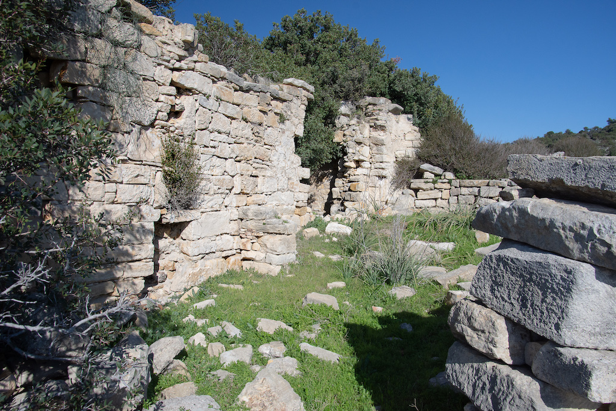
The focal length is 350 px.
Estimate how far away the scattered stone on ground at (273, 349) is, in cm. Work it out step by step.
Endpoints: (258, 351), (286, 348)
True size ≈ 28.9 cm
Size in pixels = √((286 - 258)² + (351 - 348)²) = 28 px
Distance = focal length · true size / size in pixels = 350 · 28.9 / 28 = 361.2 cm
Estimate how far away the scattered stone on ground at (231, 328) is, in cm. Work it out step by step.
Endpoints: (221, 323), (240, 337)
True size ≈ 26.7 cm
Size in pixels = √((240 - 221)² + (337 - 323)²) = 24 px
Distance = focal length · true size / size in pixels = 350 · 26.7 / 24 = 389.4 cm
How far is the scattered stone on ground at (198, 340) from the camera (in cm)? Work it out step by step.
Endpoints: (187, 341), (206, 341)
True size ≈ 19.0 cm
Size in pixels = 206 - 187 = 19 px
Distance = focal length · true size / size in pixels = 350 · 19.0 / 19 = 350.0 cm
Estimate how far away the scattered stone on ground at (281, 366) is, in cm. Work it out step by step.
Endpoints: (265, 366), (300, 371)
True size ≈ 33.9 cm
Size in pixels = √((300 - 265)² + (371 - 366)²) = 35 px
Distance = focal length · true size / size in pixels = 350 · 33.9 / 35 = 339.0 cm
